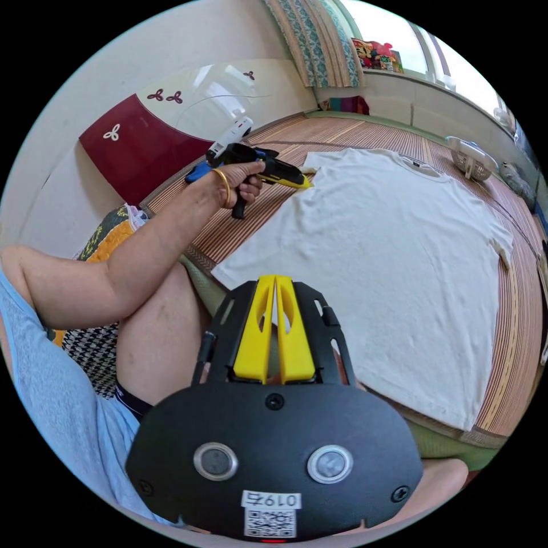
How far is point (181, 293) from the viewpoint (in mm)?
365

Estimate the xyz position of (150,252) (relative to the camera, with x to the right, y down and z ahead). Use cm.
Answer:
(-24.9, -5.5, 25.8)

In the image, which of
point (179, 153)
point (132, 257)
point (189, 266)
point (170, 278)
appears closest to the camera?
point (132, 257)

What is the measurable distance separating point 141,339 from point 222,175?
385 mm

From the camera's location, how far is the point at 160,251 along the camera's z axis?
0.272m

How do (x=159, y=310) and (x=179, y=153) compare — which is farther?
(x=179, y=153)

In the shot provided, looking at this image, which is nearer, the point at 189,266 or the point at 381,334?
the point at 381,334

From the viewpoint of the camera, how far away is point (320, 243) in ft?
1.041

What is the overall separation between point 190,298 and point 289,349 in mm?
393

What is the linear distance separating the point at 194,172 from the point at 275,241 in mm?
760

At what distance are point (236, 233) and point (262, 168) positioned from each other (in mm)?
177

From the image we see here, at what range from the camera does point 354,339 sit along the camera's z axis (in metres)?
0.229

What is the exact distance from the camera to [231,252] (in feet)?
1.243

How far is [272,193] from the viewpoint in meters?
0.449

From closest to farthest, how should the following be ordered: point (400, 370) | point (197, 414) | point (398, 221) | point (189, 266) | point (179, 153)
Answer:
point (197, 414)
point (400, 370)
point (398, 221)
point (189, 266)
point (179, 153)

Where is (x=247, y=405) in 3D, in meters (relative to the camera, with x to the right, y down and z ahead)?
(-0.010, 0.042, 0.044)

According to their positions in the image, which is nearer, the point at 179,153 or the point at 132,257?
the point at 132,257

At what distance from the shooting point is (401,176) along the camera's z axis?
0.351 m

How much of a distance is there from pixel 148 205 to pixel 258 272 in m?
0.885

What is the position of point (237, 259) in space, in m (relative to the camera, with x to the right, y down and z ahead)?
(-0.086, -0.047, 0.355)

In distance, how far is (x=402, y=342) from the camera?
20.0 centimetres

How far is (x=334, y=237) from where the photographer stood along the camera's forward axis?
314 millimetres

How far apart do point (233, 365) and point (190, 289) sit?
0.400 m
